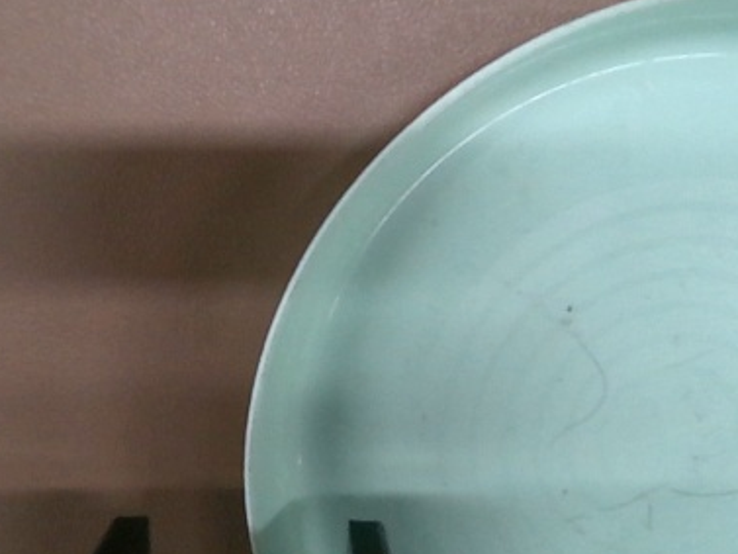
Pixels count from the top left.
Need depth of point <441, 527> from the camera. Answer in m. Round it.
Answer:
Approximately 0.17m.
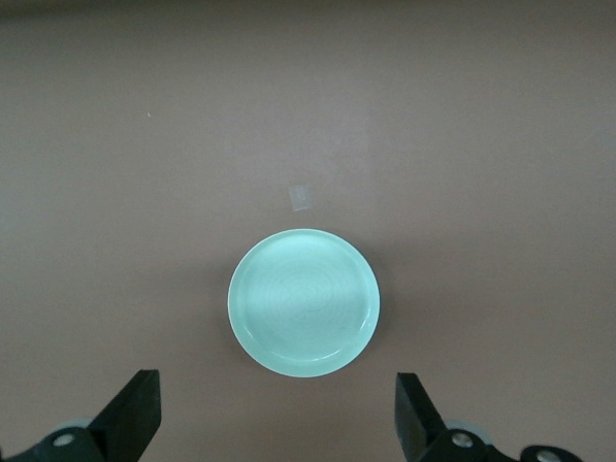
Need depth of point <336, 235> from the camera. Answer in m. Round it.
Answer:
Approximately 0.49m.
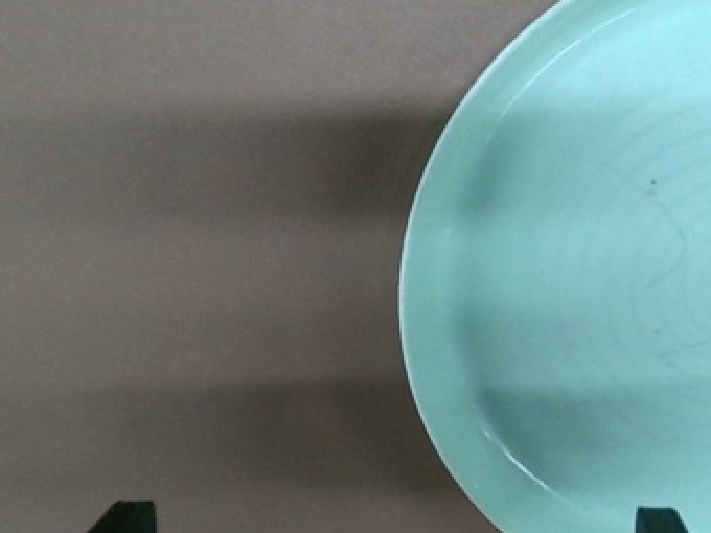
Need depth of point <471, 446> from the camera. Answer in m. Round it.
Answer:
Approximately 0.23m.
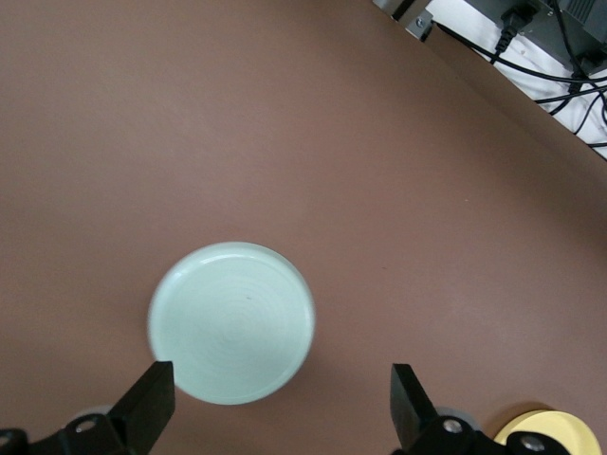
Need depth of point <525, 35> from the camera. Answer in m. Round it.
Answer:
Approximately 0.48m.
